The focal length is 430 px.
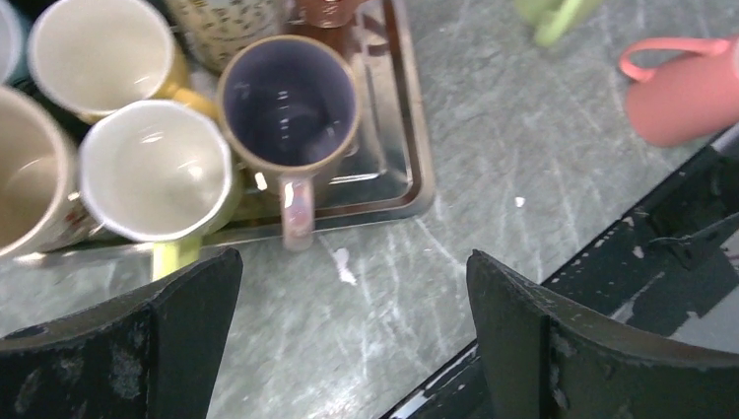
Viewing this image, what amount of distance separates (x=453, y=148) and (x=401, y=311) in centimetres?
15.6

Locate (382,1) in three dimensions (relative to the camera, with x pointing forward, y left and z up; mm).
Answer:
(402, -13, 198)

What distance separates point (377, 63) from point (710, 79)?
0.283m

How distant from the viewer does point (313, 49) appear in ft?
0.868

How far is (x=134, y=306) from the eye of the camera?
9.0cm

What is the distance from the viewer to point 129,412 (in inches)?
3.19

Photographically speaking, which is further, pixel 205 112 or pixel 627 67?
pixel 627 67

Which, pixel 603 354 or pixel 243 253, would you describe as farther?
pixel 243 253

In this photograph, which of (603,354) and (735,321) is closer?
(603,354)

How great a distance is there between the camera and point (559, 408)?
0.251ft

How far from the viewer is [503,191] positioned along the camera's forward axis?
40.1 centimetres

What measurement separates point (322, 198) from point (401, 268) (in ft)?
0.303

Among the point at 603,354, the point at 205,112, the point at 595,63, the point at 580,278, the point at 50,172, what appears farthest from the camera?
the point at 595,63

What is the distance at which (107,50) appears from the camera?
0.286 meters

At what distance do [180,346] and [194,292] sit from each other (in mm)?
14

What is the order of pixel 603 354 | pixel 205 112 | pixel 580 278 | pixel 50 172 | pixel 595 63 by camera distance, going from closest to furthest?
pixel 603 354 < pixel 205 112 < pixel 50 172 < pixel 580 278 < pixel 595 63

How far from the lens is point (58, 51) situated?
0.258 meters

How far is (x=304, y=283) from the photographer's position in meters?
0.361

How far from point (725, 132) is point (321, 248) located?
1.462ft

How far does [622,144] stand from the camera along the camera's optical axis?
42.8 cm

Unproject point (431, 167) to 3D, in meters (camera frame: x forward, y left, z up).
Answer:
(0.383, -0.055, 0.038)

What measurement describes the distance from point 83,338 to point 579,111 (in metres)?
0.456

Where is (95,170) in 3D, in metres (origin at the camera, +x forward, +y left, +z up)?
(0.238, 0.155, 0.022)
